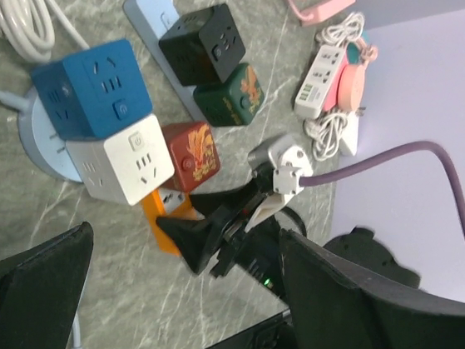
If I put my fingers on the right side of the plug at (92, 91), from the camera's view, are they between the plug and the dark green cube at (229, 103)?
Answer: Yes
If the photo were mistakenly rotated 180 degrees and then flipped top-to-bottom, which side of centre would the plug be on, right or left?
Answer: Right
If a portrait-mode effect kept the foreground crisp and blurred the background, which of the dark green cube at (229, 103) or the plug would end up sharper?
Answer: The plug
